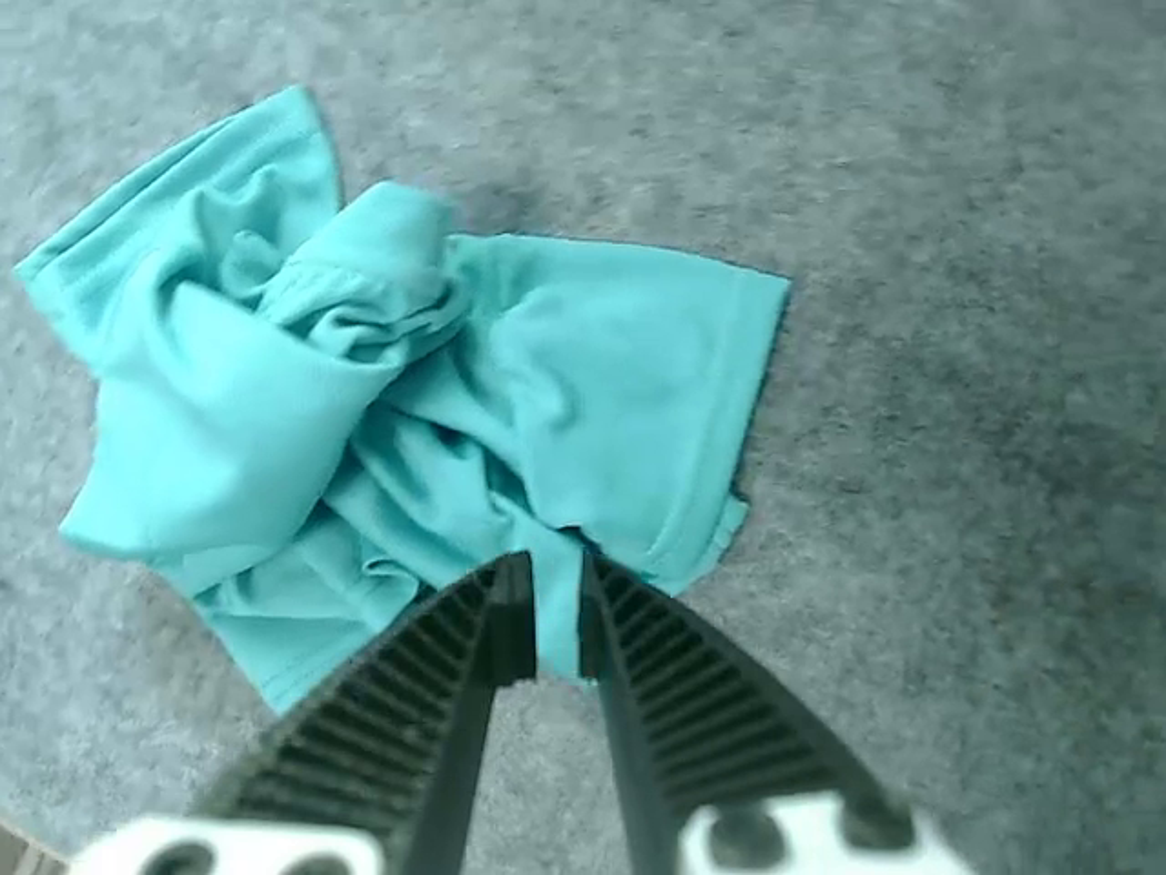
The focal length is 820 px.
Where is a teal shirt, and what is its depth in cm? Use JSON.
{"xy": [357, 401], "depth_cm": 22.4}
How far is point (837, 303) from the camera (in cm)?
27.3
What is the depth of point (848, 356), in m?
0.273
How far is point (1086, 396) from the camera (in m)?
0.265
